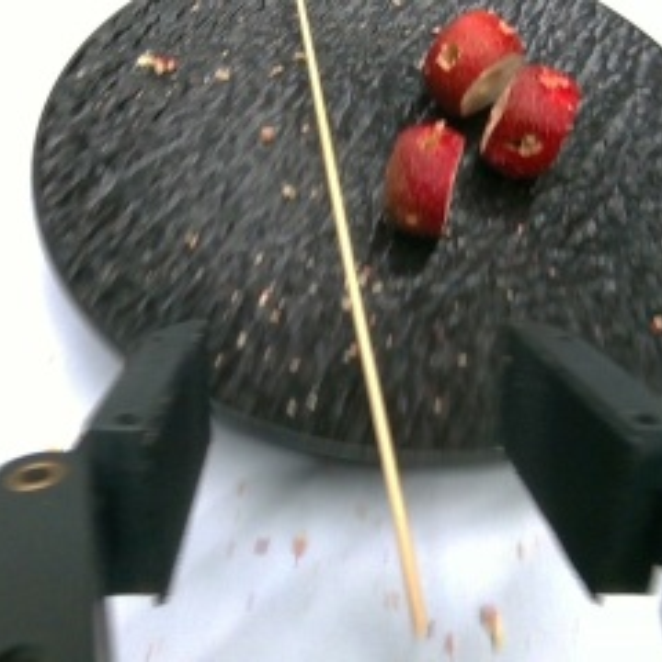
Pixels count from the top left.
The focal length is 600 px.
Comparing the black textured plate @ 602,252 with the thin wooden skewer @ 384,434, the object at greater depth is the black textured plate.
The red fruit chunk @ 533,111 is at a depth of 167 mm.
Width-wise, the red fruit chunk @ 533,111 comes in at 21 mm.
